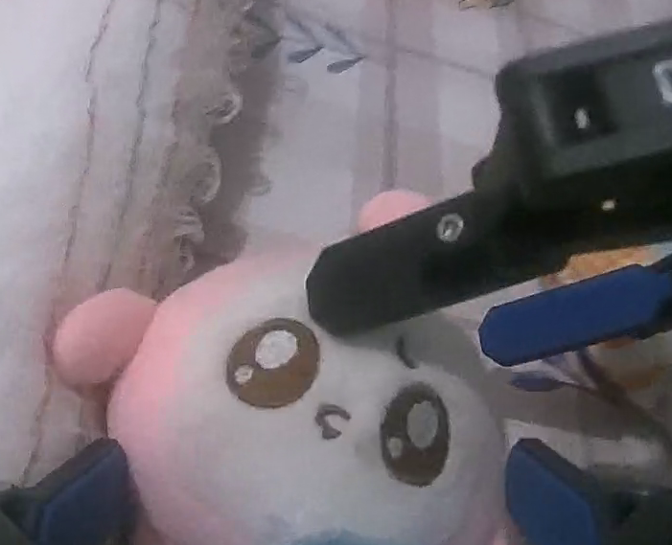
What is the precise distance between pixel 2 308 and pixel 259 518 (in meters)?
0.07

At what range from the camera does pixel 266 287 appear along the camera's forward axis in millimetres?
163

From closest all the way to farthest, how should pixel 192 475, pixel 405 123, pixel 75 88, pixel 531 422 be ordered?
pixel 192 475, pixel 75 88, pixel 531 422, pixel 405 123

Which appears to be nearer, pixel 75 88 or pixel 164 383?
pixel 164 383

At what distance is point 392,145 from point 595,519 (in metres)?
0.21

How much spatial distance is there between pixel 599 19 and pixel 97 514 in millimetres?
423

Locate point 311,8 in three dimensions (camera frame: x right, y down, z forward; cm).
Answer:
(-1.1, -12.7, 32.8)

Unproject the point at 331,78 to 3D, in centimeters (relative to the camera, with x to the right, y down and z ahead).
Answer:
(-0.2, -8.5, 30.5)

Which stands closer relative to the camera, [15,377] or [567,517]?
[567,517]

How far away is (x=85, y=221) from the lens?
164 millimetres

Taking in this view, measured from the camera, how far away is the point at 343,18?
33.3 centimetres

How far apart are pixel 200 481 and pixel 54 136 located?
9.4 centimetres

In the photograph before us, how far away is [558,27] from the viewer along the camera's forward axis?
0.40 metres

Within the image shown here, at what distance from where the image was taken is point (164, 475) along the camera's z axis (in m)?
0.14

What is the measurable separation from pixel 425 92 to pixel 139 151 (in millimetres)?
173

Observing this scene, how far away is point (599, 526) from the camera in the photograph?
0.10 meters

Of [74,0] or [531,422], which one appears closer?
[74,0]

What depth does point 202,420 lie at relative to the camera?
0.459 ft

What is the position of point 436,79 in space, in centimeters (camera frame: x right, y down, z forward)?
(4.8, -9.2, 33.0)

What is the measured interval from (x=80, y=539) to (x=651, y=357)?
195 mm

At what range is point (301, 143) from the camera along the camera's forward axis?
0.908ft

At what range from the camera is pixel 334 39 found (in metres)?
0.32

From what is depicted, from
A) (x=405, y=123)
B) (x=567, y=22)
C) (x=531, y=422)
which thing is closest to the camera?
(x=531, y=422)
